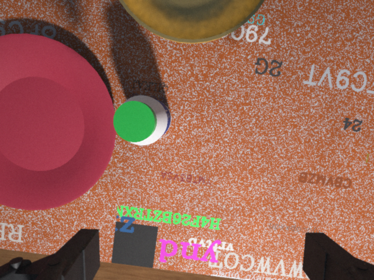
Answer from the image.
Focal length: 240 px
the bottle L-R distance from jaws	Left by 0.040 m.
the plate near (50,123) L-R distance from jaws	Left by 0.160 m.
Tool tip up/down in camera frame to the plate near (50,123)	Up.
gripper-frame vertical shift to the bottle	Up by 0.066 m.
the bottle forward separation from fingertips along the gripper's pointing direction	0.055 m.
